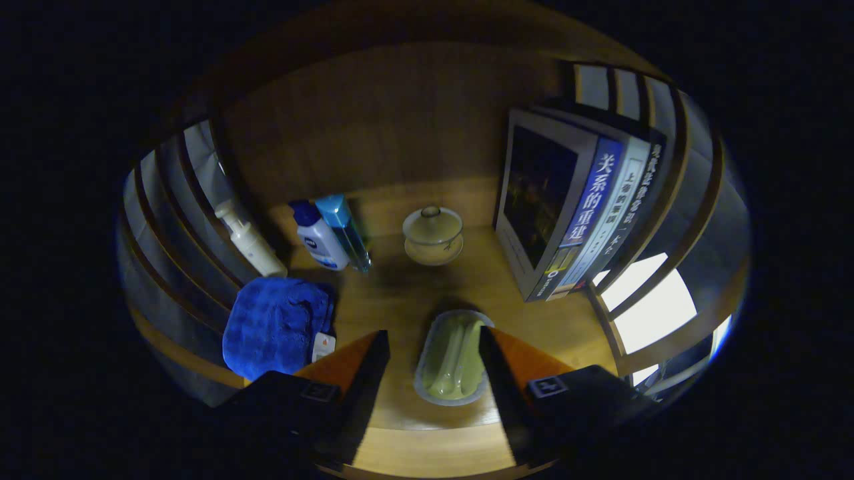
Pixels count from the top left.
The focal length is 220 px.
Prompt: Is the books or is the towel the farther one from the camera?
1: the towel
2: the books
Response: 1

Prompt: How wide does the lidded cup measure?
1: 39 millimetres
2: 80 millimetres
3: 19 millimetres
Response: 2

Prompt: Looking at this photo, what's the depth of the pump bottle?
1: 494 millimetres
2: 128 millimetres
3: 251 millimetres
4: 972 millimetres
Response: 3

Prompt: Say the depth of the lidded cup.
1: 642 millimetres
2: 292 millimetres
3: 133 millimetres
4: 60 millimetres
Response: 2

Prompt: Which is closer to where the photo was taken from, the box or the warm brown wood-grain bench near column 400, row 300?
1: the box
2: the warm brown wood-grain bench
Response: 1

